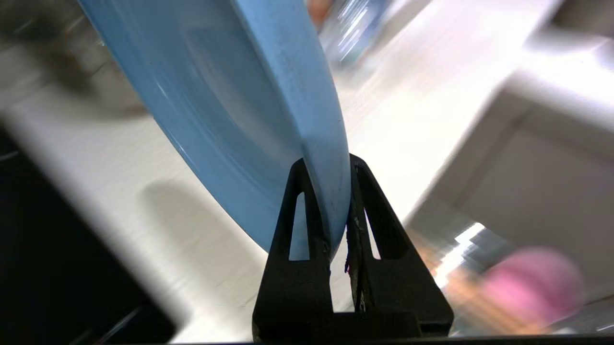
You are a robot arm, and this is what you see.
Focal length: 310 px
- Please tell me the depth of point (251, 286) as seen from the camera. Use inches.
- The camera sees point (251, 286) at a depth of 11.8in.
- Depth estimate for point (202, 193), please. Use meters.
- The range from the camera to point (202, 193) is 0.366m.
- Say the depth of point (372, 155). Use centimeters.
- The range from the camera to point (372, 155) is 37.3cm.
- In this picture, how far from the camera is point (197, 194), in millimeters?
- Point (197, 194) lies at roughly 367mm from the camera.
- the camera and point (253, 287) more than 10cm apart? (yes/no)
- yes
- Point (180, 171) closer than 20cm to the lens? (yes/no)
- no
